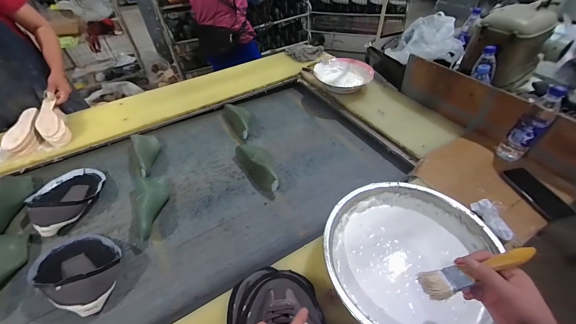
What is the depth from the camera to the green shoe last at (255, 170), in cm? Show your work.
Edges: (240, 144), (273, 192)
Physical size parallel to the image plane ≈ 19.7 cm
Apparent size = sqrt((273 - 240)^2 + (192 - 144)^2) = 58 px
Focal length ≈ 250 px
Depth = focal length * physical size / apparent size = 250 * 19.7 / 58 = 84.9 cm
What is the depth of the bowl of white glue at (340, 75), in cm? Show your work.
Edges: (313, 74), (374, 74)
Physical size parallel to the image plane ≈ 28.7 cm
Apparent size = 374 - 313 = 61 px
Depth = focal length * physical size / apparent size = 250 * 28.7 / 61 = 117.6 cm
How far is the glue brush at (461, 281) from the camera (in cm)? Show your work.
Edges: (418, 283), (536, 253)
Physical size parallel to the image plane ≈ 17.2 cm
Apparent size = sqrt((536 - 418)^2 + (283 - 253)^2) = 122 px
Depth = focal length * physical size / apparent size = 250 * 17.2 / 122 = 35.2 cm
